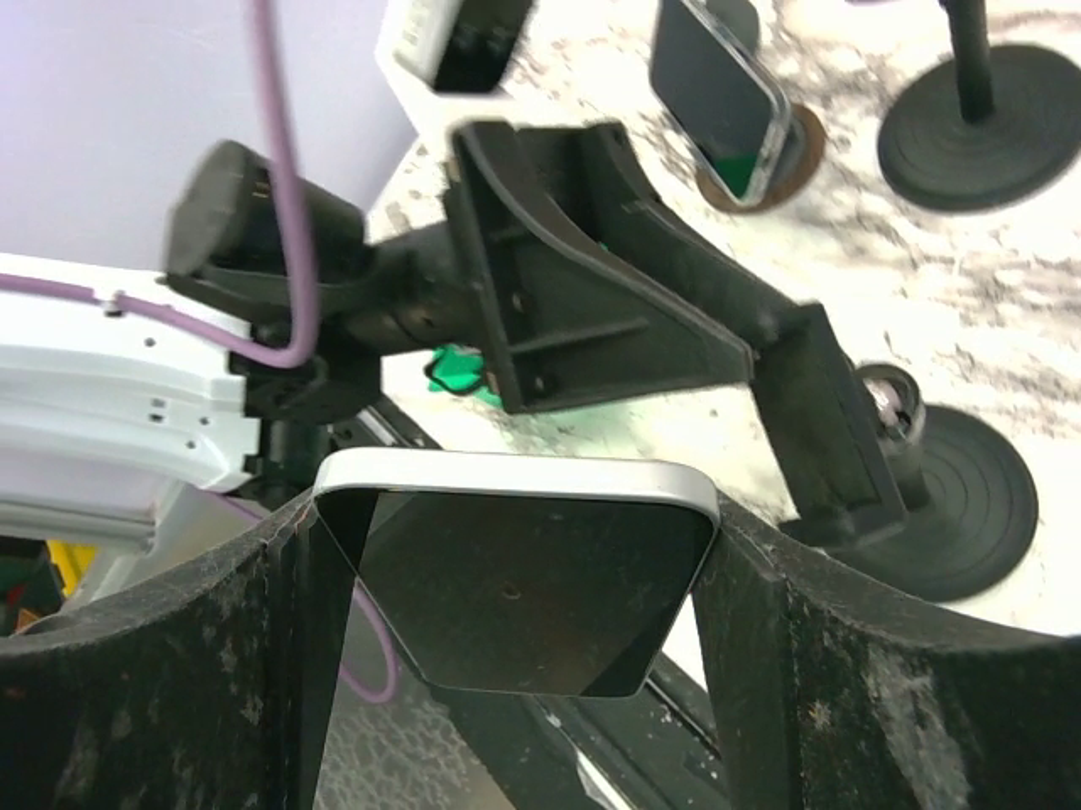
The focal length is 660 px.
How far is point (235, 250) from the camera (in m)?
0.25
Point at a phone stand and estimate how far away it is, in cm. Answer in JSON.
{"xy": [985, 127], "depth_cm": 39.2}
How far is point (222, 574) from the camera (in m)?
0.09
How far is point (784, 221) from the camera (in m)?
0.46
